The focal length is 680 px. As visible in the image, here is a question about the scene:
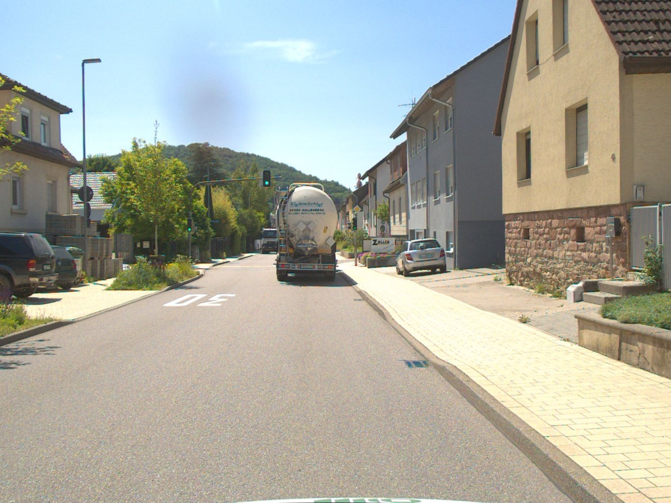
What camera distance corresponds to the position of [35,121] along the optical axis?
96.3 ft

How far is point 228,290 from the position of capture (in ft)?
77.1

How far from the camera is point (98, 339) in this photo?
1158 cm

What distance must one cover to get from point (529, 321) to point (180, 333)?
6.16 metres

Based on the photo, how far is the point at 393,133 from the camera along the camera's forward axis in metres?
40.8

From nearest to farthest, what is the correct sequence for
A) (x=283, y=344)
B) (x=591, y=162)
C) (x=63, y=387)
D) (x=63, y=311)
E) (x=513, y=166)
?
(x=63, y=387), (x=283, y=344), (x=591, y=162), (x=63, y=311), (x=513, y=166)

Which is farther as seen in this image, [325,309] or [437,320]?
[325,309]

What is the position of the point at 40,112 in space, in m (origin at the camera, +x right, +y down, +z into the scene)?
(-13.12, -5.89, 30.03)

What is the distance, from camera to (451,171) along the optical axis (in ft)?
98.0

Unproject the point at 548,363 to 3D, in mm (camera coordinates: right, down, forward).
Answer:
(2516, 1262, 8008)

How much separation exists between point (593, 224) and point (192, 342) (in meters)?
9.04

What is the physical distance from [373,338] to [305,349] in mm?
1564

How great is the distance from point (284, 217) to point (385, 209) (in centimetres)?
2794

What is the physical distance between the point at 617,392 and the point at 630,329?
1.59 m

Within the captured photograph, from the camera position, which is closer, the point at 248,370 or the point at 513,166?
the point at 248,370

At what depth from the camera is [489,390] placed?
6773 mm

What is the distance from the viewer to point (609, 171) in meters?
13.7

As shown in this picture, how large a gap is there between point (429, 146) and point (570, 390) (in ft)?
94.2

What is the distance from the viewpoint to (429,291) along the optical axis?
1954 centimetres

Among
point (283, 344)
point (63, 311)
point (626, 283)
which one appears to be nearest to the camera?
point (283, 344)

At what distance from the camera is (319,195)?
2685 centimetres

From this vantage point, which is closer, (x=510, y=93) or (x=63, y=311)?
(x=63, y=311)

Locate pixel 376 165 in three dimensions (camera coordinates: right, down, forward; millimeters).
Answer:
(3712, -7349, 60958)
